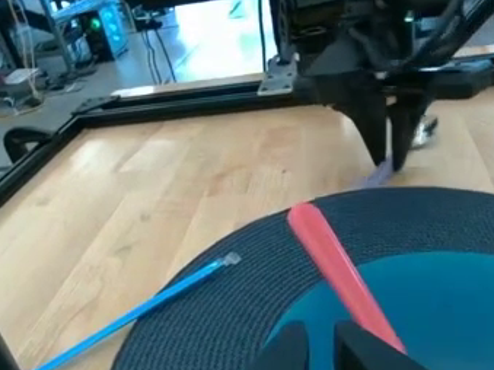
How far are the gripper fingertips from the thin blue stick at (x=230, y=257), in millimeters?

281 mm.

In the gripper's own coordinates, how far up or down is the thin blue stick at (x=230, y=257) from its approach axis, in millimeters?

79 mm down.

